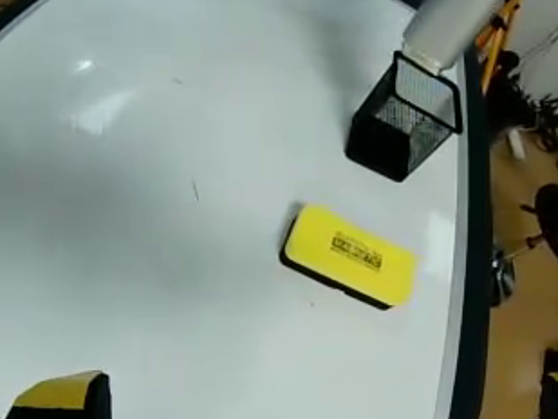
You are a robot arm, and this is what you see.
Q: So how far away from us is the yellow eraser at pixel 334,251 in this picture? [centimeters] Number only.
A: 30.4
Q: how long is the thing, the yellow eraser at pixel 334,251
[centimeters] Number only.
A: 11.3
